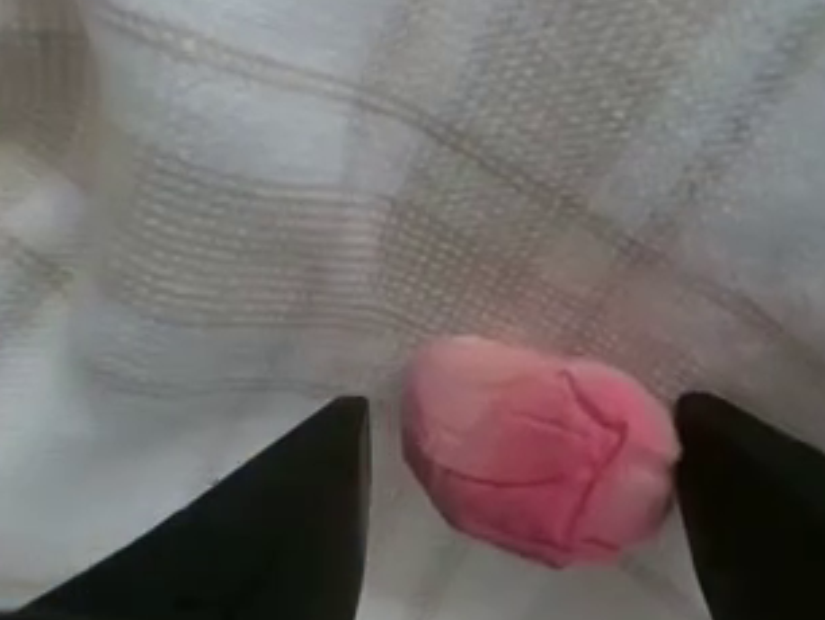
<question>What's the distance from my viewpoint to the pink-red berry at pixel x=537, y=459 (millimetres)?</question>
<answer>approximately 93 millimetres</answer>
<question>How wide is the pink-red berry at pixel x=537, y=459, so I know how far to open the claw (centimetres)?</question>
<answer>approximately 3.0 centimetres</answer>
